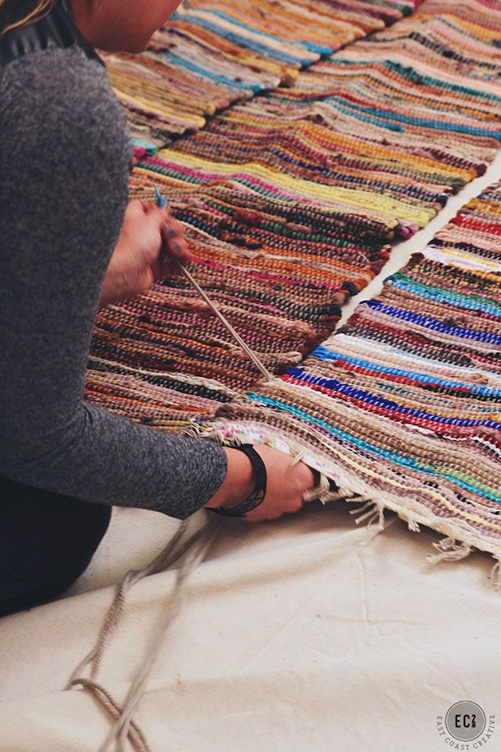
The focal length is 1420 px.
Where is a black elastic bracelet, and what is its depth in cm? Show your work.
Position in the image: (257, 488)
Opposite edges: (236, 516), (259, 455)
Size in the image = √((259 − 236)² + (516 − 455)²) = 65 px
Physical size ≈ 6.3 cm
Depth = focal length × physical size / size in the image = 1420 × 6.3 / 65 = 137.6 cm
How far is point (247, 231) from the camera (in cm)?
188.1
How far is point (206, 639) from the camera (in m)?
1.294
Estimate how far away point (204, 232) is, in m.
1.866
